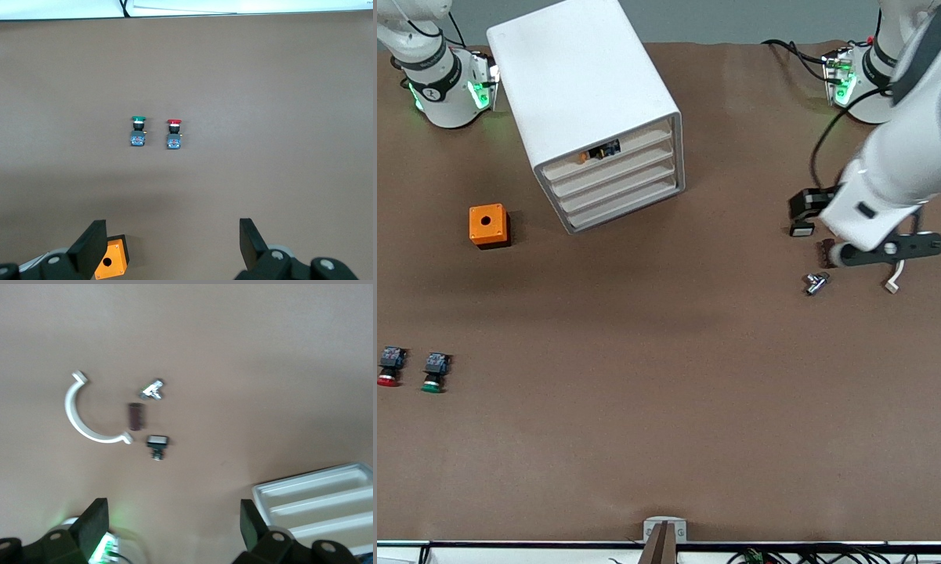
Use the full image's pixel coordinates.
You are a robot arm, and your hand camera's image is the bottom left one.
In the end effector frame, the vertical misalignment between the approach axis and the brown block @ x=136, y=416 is 5.3 centimetres up.
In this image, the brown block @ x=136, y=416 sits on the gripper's left.
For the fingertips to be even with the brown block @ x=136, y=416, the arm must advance 36.4 centimetres.
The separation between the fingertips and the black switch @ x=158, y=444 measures 38.3 centimetres.
